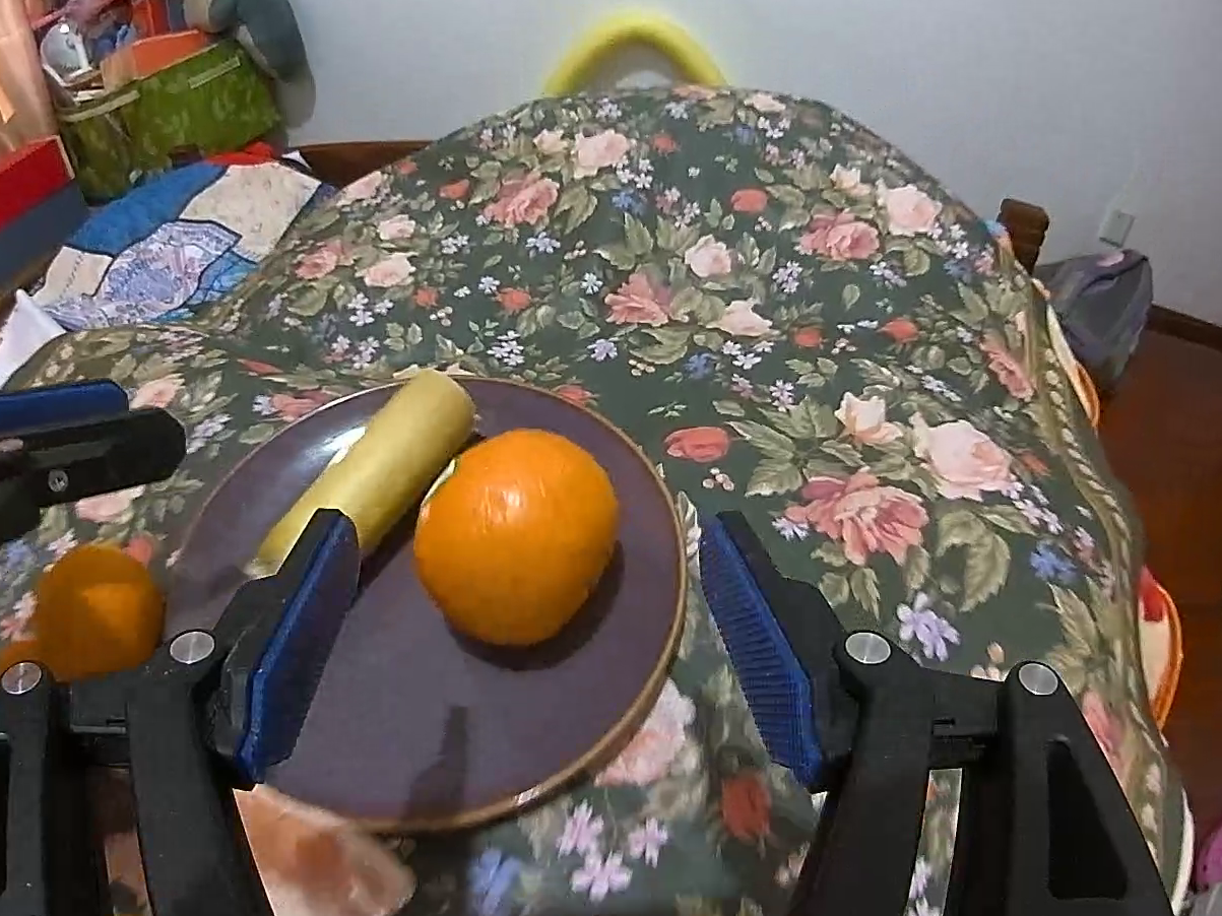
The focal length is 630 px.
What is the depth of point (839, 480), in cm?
24.8
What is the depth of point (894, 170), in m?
0.45
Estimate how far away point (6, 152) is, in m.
1.16
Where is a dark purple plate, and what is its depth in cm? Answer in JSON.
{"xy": [428, 728], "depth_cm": 17.7}
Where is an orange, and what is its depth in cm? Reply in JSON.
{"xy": [518, 531], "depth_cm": 17.3}
